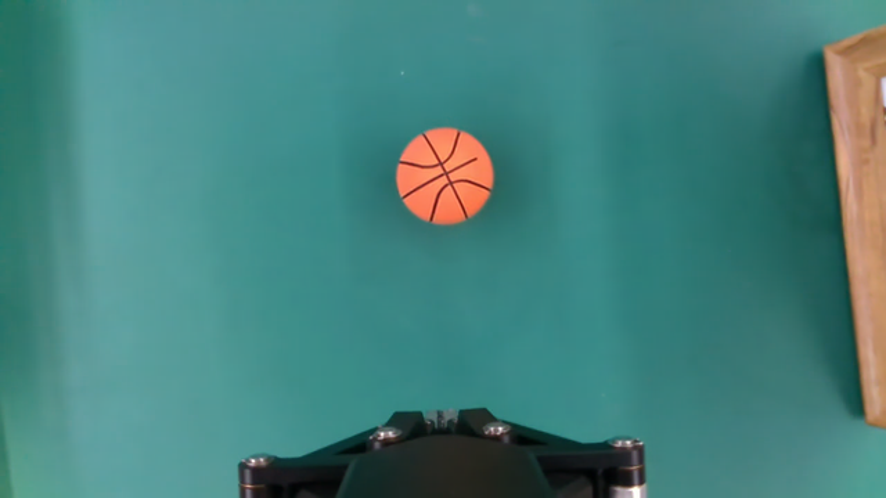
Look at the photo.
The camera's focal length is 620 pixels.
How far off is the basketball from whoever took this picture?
372 millimeters

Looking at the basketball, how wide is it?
58 millimeters

